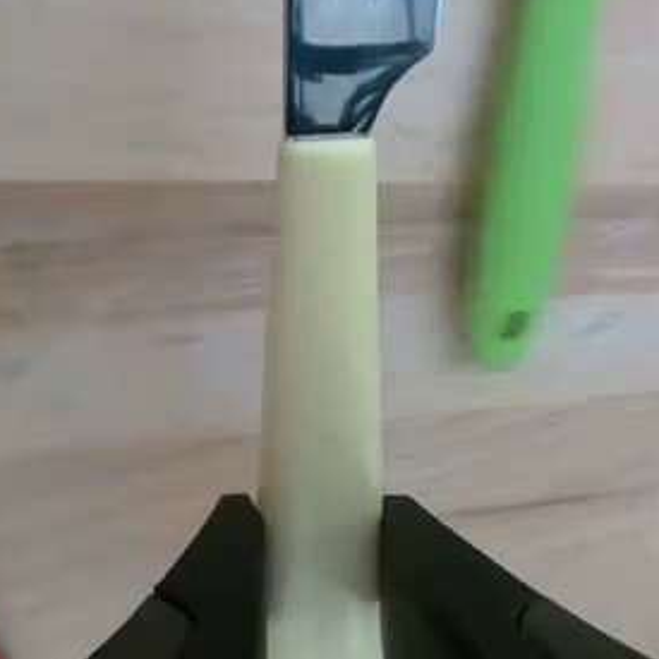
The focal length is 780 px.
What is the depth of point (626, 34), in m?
0.140
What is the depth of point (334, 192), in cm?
9.1
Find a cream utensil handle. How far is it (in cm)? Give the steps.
Pixel: (319, 480)
Edges: (261, 469), (379, 467)
Span in the image = √((379 − 261)² + (469 − 467)²) = 118 px
Actual span ≈ 1.4 cm
Distance from the camera = focal length × actual span / span in the image = 780 × 1.4 / 118 = 9.3 cm
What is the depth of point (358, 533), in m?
0.093
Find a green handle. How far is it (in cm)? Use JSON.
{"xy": [537, 132], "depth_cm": 13.2}
